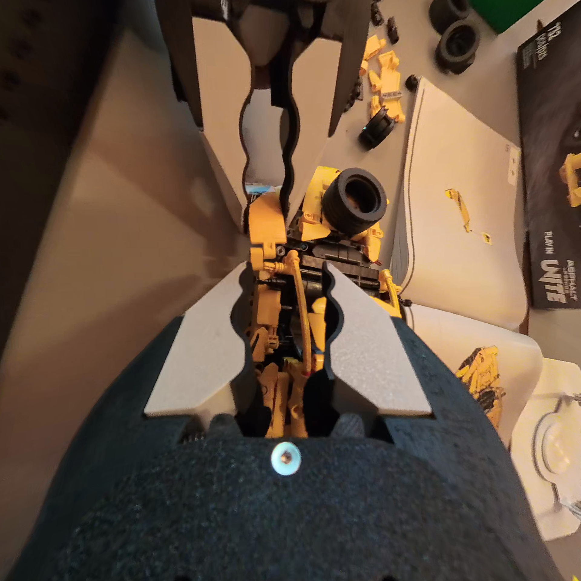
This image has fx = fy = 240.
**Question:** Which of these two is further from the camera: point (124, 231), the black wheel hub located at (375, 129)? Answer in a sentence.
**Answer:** It's the black wheel hub located at (375, 129).

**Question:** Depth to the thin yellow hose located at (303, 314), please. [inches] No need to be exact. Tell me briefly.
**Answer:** Roughly 6 inches from the viewpoint.

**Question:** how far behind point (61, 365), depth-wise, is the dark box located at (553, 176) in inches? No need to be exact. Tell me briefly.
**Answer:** 6 inches more distance.

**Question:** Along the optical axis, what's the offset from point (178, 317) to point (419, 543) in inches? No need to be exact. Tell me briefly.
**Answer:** Close to -2 inches.

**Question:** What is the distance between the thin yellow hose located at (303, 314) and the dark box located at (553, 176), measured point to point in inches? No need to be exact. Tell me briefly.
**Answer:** Best guess: 16 inches.

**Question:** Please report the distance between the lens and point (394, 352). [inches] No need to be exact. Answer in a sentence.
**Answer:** The camera is 3 inches from point (394, 352).

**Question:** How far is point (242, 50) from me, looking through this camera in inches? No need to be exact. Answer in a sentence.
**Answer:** It's roughly 4 inches from the lens.

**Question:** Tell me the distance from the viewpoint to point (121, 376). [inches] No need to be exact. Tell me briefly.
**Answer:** Roughly 3 inches.

